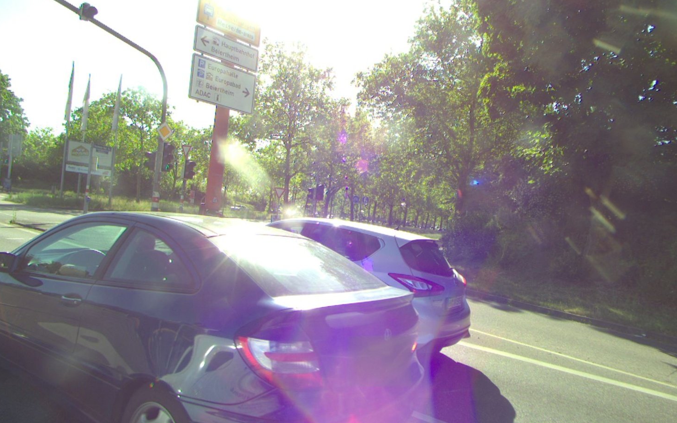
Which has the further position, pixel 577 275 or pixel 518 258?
pixel 518 258

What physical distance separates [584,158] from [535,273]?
3.82m

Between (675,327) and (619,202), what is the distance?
30.2 ft

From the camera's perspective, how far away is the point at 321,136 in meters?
35.6

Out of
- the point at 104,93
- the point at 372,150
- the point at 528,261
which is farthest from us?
the point at 104,93

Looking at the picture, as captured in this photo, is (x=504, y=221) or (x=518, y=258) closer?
(x=518, y=258)

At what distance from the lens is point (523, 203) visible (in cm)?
1880

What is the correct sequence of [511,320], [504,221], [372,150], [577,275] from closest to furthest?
[511,320] → [577,275] → [504,221] → [372,150]

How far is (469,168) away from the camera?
34.4 metres

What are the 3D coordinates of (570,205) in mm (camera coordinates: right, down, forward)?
(8297, -208, 16170)

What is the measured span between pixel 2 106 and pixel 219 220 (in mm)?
65493

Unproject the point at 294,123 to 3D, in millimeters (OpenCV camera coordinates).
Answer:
(-3596, -6868, 37390)

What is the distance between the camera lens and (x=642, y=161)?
10.5 m

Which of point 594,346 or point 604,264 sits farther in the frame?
point 604,264

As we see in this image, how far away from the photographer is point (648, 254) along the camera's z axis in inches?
490

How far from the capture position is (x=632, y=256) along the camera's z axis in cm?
1250

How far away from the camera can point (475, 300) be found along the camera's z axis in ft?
16.3

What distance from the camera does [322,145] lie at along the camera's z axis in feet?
110

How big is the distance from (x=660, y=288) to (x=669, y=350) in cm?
395

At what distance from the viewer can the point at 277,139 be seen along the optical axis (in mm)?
38489

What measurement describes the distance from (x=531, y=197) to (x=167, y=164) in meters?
14.0

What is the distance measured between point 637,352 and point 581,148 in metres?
6.21

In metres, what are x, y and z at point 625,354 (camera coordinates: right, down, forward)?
(4.70, 2.25, 7.34)
